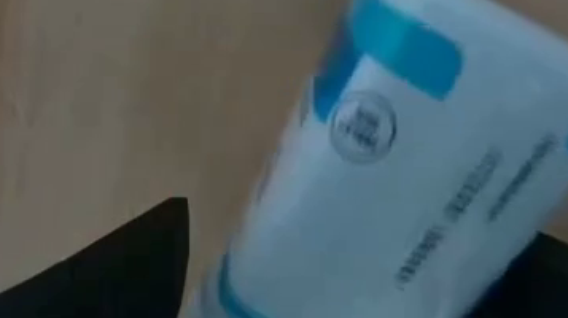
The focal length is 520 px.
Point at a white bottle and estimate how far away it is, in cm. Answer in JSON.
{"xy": [459, 118], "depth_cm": 6.5}
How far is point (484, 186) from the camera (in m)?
0.068
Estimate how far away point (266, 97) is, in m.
0.115
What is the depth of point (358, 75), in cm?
6.5
